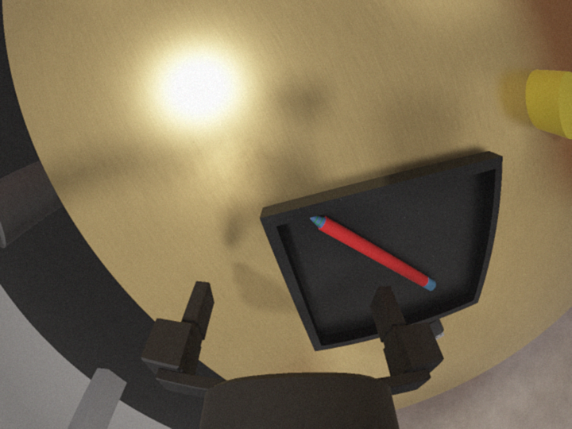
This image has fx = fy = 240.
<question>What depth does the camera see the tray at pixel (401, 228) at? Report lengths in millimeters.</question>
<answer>~138 millimeters</answer>
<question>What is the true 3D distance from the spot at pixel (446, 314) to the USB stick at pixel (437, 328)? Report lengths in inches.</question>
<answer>~1.0 inches</answer>
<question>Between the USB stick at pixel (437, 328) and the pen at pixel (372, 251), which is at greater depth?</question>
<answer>the USB stick</answer>
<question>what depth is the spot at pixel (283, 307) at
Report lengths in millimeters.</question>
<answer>~175 millimeters</answer>
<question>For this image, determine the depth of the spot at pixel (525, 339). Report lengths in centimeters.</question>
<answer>~23.2 centimeters</answer>
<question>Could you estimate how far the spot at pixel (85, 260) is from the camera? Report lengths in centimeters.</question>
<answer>~103.4 centimeters</answer>
